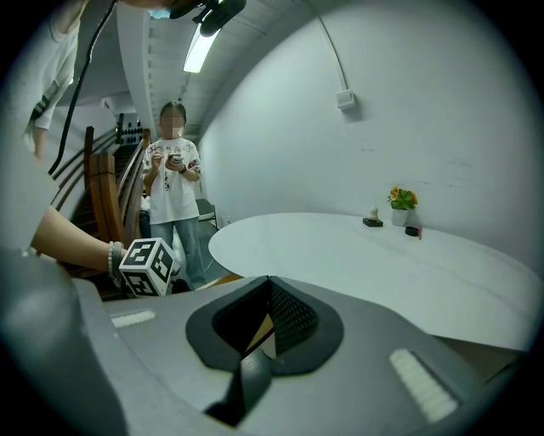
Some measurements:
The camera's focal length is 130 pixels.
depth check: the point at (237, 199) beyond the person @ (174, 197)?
yes
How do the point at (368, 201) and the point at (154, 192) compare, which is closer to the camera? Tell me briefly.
The point at (368, 201).
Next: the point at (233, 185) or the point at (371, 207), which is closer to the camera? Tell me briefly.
The point at (371, 207) is the nearer one.
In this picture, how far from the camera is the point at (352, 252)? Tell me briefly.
Estimated at 273 mm.
